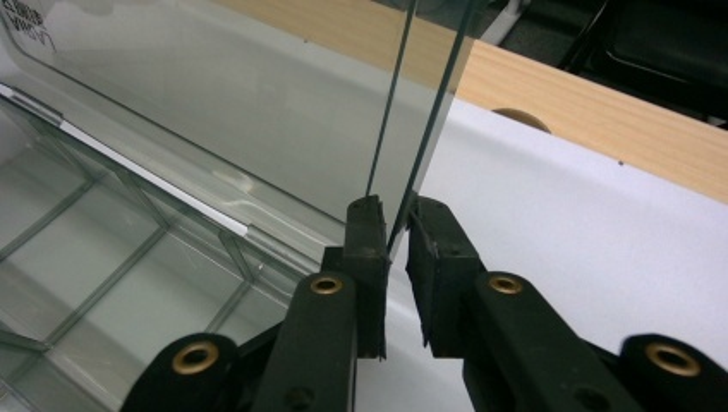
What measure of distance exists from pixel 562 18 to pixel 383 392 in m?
1.672

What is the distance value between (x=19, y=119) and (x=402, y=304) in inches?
7.74

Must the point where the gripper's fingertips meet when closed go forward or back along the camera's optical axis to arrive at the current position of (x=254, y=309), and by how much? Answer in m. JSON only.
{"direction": "forward", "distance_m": 0.035}

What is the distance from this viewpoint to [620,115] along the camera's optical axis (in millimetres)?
254

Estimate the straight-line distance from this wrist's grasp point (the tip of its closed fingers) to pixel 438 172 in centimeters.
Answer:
8.7

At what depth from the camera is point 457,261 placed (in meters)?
0.076

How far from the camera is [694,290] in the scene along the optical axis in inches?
6.33

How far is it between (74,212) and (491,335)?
0.188 meters

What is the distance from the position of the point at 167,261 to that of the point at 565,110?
0.845 feet

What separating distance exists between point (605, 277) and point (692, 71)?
0.705 m

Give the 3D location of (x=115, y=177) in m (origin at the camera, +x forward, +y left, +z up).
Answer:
(0.175, 0.117, 0.013)

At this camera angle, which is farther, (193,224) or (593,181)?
(593,181)

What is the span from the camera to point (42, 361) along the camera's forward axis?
136 millimetres

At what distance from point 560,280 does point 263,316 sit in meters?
0.127

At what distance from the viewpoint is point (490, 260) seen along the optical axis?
0.166 m

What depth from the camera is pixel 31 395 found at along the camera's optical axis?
130 mm

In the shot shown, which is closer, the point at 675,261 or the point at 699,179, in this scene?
the point at 675,261

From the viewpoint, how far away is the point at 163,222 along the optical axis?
0.167 m

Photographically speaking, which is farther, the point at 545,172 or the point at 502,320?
the point at 545,172

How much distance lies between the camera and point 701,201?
0.601 feet

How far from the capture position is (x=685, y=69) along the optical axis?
636 millimetres

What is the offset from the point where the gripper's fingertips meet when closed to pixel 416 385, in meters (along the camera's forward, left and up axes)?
(0.026, -0.011, -0.060)

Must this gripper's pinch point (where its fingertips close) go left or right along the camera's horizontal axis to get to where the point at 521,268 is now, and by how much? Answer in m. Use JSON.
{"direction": "right", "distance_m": 0.061}

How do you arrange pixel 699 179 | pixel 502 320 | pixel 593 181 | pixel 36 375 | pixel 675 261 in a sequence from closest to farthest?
pixel 502 320 → pixel 36 375 → pixel 675 261 → pixel 593 181 → pixel 699 179

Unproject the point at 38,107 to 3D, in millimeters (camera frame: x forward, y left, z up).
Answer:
(147, 129, 39)

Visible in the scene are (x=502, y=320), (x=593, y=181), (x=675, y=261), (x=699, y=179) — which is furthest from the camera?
(x=699, y=179)

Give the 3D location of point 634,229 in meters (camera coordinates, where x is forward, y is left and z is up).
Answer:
(0.176, -0.129, -0.011)
